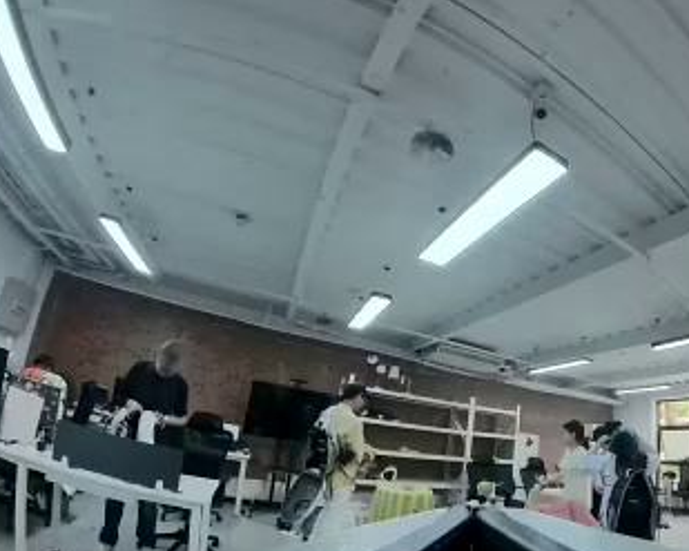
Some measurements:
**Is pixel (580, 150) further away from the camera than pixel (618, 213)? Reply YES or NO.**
NO.

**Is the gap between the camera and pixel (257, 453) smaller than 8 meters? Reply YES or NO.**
YES.

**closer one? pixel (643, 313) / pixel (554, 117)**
Pixel (554, 117).

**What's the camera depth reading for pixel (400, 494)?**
2.88 meters.

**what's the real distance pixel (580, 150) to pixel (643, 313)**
2.52 meters.

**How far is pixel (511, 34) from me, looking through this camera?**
1.23 meters.

